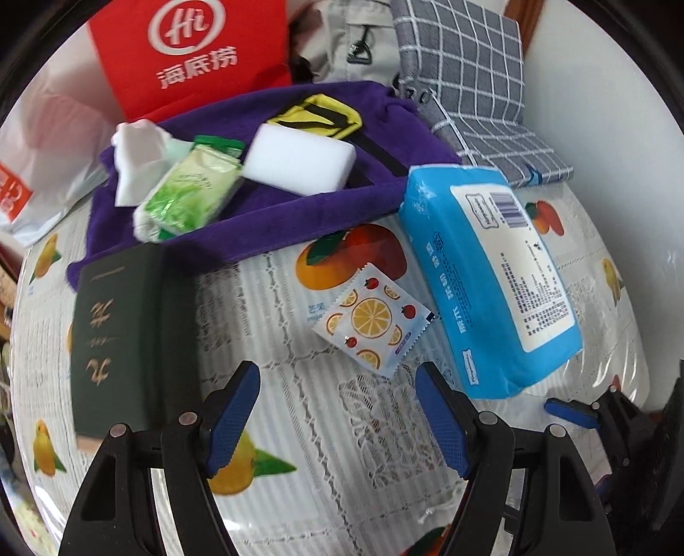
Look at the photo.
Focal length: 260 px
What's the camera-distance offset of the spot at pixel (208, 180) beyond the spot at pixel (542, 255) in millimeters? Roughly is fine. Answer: 31
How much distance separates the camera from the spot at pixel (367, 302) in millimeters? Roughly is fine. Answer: 180
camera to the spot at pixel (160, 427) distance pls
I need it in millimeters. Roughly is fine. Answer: 92
